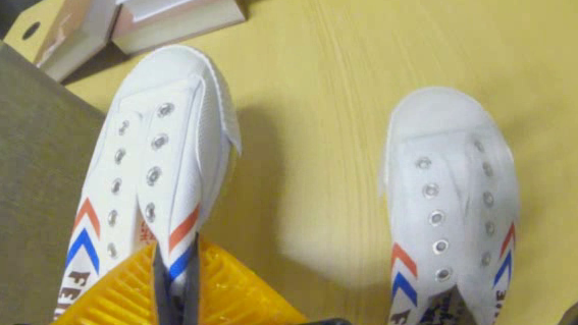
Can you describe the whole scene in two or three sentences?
Two white lace-up style shoes with red and blue chevron stripes sit side by side on a light, wood-grained surface, their metal eyelets empty of laces. Orange ribbed gripper fingers come in from the bottom edge at the shoe on the left. Some box-like objects are at the top left, beside a greyish area along the left edge.
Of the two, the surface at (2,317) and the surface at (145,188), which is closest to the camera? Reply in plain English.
Looking at the surface at (2,317) and the surface at (145,188), the camera sits closer to the surface at (145,188).
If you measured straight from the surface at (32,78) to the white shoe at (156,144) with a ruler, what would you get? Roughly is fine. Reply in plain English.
From the surface at (32,78) to the white shoe at (156,144) it is 6in.
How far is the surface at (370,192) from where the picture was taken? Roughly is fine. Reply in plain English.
The surface at (370,192) appears at a camera distance of 9in.
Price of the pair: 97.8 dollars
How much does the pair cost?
The pair costs 97.8 dollars.
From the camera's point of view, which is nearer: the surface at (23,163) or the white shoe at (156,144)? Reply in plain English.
Of the surface at (23,163) and the white shoe at (156,144), nearest the camera position is the white shoe at (156,144).
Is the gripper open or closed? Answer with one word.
Closed
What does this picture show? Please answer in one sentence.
It shows a pair of white canvas shoes without laces on a yellowish wooden surface, with an orange gripper reaching towards the left one.
